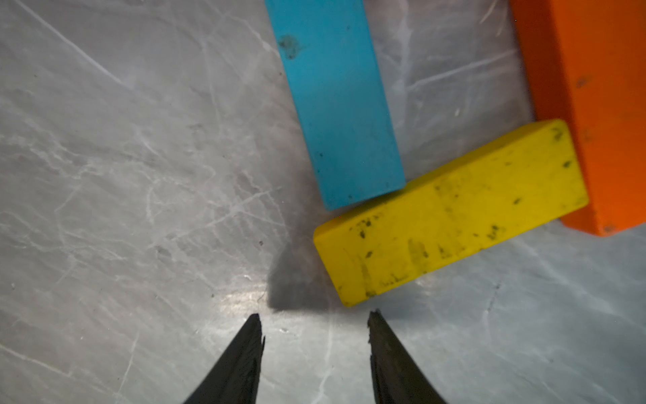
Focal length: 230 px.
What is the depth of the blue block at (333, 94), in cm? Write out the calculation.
Physical span ~ 2.9 cm
Edge pixels: (295, 105), (381, 81)
Span in the image = sqrt((381 - 295)**2 + (105 - 81)**2) = 89 px
Depth = focal length * physical span / span in the image = 230 * 2.9 / 89 = 7.5 cm
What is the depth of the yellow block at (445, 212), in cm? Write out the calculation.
Physical span ~ 9.1 cm
Edge pixels: (325, 265), (576, 156)
Span in the image = sqrt((576 - 325)**2 + (265 - 156)**2) = 274 px
Depth = focal length * physical span / span in the image = 230 * 9.1 / 274 = 7.6 cm
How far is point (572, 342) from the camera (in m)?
0.101
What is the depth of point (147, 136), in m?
0.096
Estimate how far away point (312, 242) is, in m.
0.100
